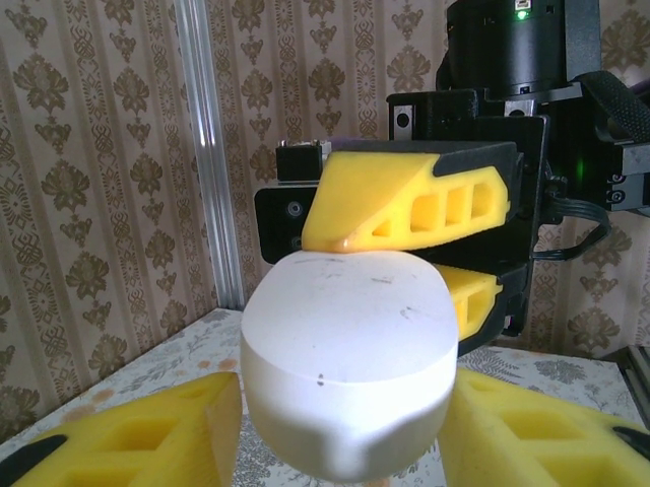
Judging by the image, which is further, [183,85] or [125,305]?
[183,85]

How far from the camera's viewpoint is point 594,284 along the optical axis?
58.8cm

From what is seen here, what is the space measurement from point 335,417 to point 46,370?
636 millimetres

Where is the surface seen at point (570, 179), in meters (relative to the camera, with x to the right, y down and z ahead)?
(0.135, -0.036, 0.220)

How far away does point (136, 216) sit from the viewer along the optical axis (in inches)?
26.23

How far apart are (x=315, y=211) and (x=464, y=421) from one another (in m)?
0.059

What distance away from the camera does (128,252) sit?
655 mm

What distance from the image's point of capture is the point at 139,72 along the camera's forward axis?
65.6cm

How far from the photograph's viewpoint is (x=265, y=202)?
0.636 ft

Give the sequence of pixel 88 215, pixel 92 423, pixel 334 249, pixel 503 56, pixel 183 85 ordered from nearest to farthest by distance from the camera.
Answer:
pixel 92 423 → pixel 334 249 → pixel 503 56 → pixel 88 215 → pixel 183 85

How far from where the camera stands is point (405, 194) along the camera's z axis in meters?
0.099

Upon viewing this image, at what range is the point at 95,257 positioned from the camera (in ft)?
1.977

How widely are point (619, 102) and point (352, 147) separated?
15.7 centimetres

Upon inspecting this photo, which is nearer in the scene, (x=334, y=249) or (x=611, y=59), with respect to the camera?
(x=334, y=249)

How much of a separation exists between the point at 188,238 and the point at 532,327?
2.101 feet

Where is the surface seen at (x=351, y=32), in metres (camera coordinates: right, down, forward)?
(0.038, -0.344, 0.640)

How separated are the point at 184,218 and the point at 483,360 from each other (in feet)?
1.919

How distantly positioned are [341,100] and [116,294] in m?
0.492

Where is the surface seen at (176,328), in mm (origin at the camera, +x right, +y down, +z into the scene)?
(-292, 161, 756)

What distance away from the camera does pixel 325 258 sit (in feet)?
0.301

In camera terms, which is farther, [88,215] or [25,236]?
[88,215]

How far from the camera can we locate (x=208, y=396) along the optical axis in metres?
0.075

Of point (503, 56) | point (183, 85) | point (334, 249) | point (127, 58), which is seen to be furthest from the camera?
point (183, 85)
